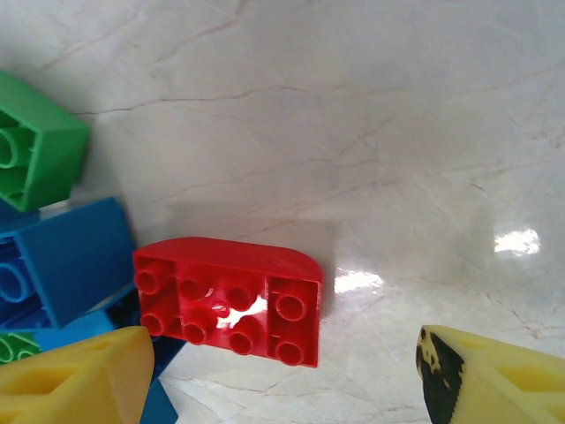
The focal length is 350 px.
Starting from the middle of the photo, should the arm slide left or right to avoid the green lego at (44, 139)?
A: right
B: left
A
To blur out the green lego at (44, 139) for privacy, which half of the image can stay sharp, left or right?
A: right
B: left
A
